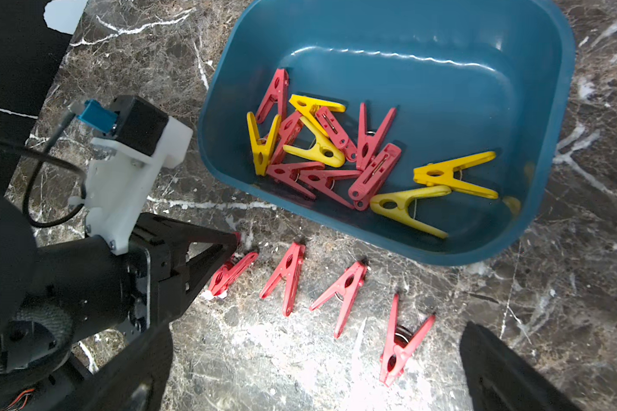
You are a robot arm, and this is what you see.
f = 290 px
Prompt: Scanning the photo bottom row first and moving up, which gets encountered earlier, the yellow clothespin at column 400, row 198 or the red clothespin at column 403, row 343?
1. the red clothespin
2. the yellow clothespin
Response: 1

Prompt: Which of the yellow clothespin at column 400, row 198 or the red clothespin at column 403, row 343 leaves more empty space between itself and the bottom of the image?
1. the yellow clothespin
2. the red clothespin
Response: 1

